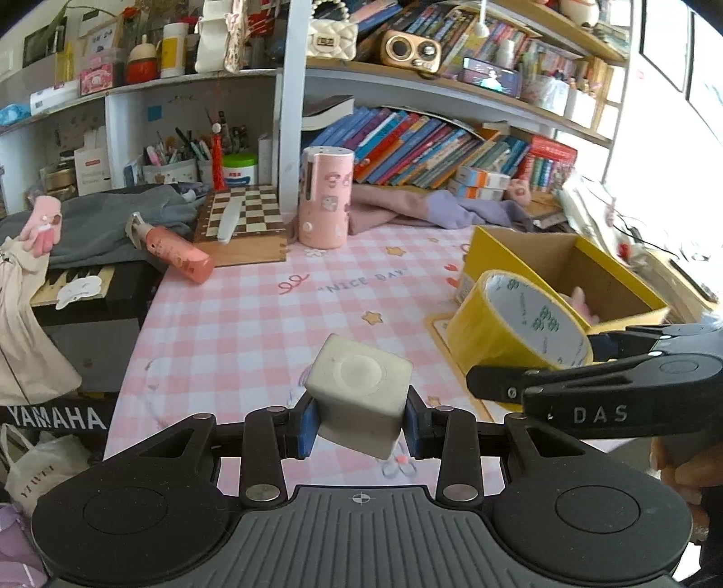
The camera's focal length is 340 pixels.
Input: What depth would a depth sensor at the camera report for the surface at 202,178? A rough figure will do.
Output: 73 cm
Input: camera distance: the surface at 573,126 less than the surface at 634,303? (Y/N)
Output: N
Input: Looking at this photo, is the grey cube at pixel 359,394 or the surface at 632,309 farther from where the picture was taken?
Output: the surface at 632,309
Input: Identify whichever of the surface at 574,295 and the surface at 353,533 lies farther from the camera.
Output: the surface at 574,295
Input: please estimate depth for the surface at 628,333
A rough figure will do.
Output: 17 cm
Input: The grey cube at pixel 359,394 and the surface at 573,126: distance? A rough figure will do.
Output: 96 cm
